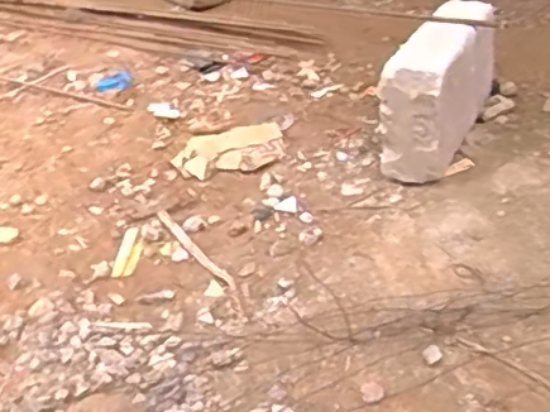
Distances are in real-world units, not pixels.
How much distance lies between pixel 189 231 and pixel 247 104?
1.371 feet

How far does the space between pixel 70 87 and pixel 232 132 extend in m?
0.468

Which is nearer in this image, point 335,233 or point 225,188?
point 335,233

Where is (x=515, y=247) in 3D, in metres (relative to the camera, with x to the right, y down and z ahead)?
(0.326, 0.056, 0.972)

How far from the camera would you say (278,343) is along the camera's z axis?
87.4 centimetres

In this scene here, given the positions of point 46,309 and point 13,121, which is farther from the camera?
point 13,121

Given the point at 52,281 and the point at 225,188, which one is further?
the point at 225,188

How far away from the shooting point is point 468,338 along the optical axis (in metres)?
0.837

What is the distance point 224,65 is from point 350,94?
1.069 ft

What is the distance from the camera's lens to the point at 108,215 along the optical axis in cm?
116.7

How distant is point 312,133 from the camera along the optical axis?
4.344 feet

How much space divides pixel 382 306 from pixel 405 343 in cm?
7.1

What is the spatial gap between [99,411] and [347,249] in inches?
15.69

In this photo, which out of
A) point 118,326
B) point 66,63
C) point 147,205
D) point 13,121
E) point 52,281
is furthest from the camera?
point 66,63

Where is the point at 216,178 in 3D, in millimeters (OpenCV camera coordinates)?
(-99, -46, 1227)

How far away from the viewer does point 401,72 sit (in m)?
1.065

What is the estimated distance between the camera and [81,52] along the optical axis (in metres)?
1.752

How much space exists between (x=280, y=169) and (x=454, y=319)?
461 mm

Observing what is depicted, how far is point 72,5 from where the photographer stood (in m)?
2.036

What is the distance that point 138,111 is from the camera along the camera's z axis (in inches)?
56.94

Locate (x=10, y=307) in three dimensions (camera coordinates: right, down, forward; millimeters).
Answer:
(-362, 139, 997)

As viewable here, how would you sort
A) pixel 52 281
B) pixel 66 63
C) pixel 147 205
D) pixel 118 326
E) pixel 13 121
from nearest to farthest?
pixel 118 326 < pixel 52 281 < pixel 147 205 < pixel 13 121 < pixel 66 63

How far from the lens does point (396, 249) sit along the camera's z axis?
979 millimetres
